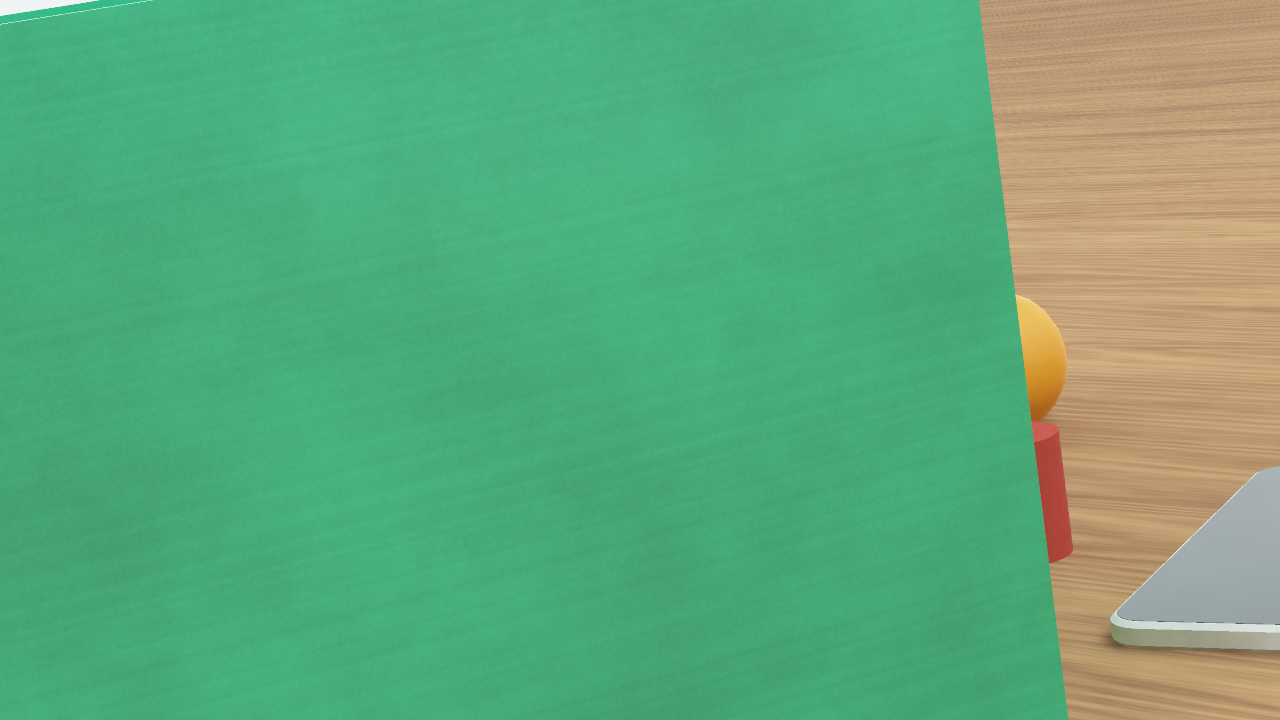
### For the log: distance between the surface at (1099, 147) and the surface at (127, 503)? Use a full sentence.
The 3D distance between the surface at (1099, 147) and the surface at (127, 503) comes to 1.331m.

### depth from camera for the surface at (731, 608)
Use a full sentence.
The distance from the camera to the surface at (731, 608) is 0.545m.

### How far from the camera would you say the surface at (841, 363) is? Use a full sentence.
The range from the camera to the surface at (841, 363) is 0.549m.

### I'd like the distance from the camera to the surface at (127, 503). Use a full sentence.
From the look of it, the surface at (127, 503) is 0.487m from the camera.

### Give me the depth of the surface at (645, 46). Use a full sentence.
The surface at (645, 46) lies at roughly 0.521m from the camera.

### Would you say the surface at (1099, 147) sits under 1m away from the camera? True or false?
false

